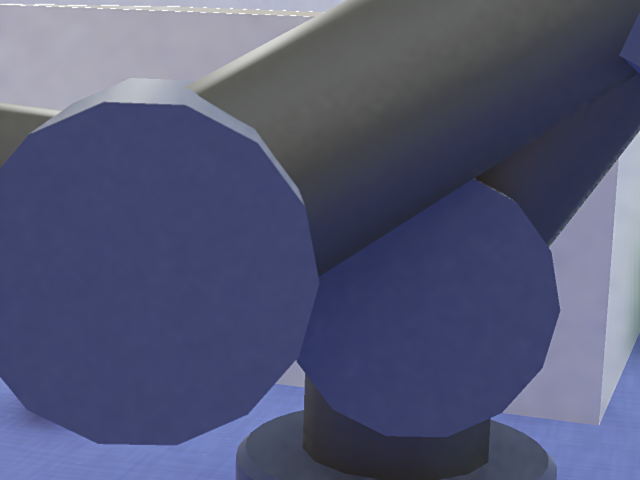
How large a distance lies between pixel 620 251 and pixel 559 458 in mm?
146

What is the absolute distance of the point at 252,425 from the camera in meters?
0.73

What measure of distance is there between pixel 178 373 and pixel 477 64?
156 mm

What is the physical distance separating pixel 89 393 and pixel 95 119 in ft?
0.28

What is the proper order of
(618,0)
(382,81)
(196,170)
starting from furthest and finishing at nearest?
(618,0) → (382,81) → (196,170)

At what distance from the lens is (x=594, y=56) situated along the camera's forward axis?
502 millimetres

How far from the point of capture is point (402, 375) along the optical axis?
527mm

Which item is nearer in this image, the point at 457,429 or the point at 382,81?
the point at 382,81

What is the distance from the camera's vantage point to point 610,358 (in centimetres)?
78.0

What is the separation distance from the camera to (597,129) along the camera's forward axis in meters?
0.54

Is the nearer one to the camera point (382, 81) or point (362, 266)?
point (382, 81)

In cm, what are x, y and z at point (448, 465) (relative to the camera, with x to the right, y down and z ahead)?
(5.4, 9.4, 55.8)

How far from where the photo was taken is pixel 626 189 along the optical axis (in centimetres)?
78.2

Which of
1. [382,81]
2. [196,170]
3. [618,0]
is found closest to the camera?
[196,170]

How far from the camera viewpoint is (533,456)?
0.59 metres

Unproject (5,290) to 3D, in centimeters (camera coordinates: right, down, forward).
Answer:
(-9.5, 1.5, 40.3)

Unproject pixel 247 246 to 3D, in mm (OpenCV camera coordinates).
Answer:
(-22, 2, 406)

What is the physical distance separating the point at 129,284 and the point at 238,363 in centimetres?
4.1

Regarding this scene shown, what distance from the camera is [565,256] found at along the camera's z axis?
742 millimetres

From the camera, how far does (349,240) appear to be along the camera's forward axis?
1.529 feet

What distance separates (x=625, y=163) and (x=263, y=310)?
40.6 cm

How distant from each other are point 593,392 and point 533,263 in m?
0.25
